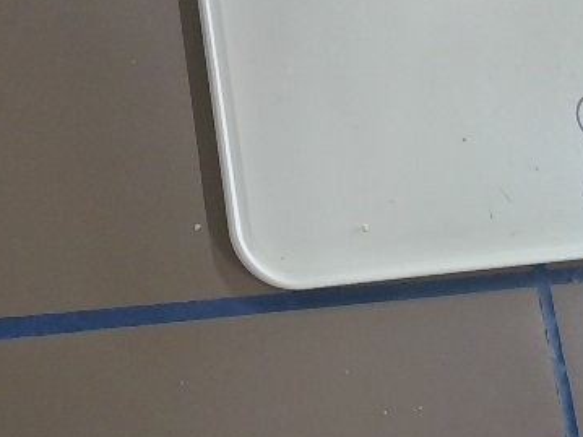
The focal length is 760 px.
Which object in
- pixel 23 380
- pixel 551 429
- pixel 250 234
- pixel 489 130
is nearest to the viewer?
pixel 23 380

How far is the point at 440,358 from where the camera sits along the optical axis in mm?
420

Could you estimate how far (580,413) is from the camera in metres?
0.45

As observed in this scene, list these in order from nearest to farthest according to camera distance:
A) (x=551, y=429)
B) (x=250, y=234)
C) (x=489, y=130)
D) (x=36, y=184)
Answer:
(x=36, y=184) → (x=250, y=234) → (x=551, y=429) → (x=489, y=130)

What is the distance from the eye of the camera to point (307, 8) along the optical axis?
43.9 centimetres

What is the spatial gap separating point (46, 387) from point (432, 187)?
0.24 meters

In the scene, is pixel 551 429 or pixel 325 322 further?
pixel 551 429

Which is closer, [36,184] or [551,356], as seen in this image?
[36,184]

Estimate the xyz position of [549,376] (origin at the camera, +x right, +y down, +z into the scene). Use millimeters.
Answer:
(151, 92, 446)

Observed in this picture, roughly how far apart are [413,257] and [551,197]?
0.11m

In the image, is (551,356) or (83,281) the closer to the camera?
(83,281)

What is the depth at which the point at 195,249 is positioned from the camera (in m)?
0.38

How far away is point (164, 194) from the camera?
0.38 meters

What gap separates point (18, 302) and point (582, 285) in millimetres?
332

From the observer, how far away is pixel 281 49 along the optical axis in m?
0.42

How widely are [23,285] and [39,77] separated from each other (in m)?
0.10

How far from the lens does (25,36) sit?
369mm

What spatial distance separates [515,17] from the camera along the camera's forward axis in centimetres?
50.1

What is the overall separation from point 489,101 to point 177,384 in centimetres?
26.1

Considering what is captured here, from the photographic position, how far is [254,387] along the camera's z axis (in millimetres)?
374

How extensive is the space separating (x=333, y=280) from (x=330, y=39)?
0.14 m

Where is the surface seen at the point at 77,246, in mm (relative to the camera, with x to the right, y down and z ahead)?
(-102, 13, 356)

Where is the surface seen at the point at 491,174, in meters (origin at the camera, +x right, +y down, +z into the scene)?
(0.121, -0.027, 0.463)
